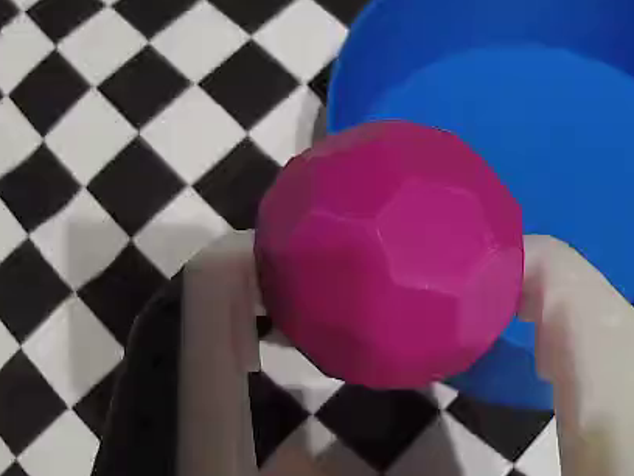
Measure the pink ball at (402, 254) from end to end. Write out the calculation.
Physical size ~ 3.6 cm
Opposite edges: (257, 254), (522, 254)
Apparent size = 522 - 257 = 265 px
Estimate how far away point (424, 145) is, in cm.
11.7
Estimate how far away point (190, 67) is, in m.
0.217
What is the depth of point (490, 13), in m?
0.217
